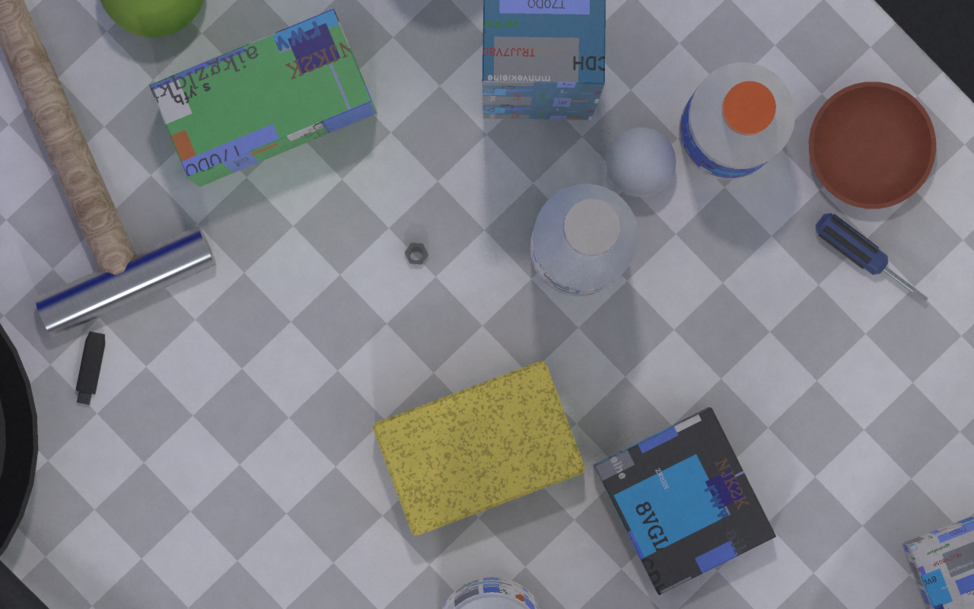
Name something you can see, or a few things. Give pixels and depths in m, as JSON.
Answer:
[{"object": "nut", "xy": [411, 247], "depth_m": 1.686}]

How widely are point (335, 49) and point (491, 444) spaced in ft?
0.841

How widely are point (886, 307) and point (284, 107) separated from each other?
1.292ft

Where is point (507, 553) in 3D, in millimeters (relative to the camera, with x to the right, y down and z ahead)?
(13, 154, 1687)

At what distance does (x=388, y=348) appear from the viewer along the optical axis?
1.691 metres

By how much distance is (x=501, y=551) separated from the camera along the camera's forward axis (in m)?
1.687

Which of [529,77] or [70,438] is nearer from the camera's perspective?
[529,77]

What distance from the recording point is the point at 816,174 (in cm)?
167.7

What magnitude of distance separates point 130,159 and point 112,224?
48mm

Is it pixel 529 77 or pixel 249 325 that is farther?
pixel 249 325

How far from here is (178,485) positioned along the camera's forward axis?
5.540 feet

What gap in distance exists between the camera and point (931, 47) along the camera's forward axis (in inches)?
102.48

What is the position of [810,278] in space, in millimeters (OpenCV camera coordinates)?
(201, -16, 1692)

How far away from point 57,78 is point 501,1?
33.3 cm

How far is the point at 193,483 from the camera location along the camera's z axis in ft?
5.540

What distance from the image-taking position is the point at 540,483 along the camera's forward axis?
1.650 meters

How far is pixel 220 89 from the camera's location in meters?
1.624
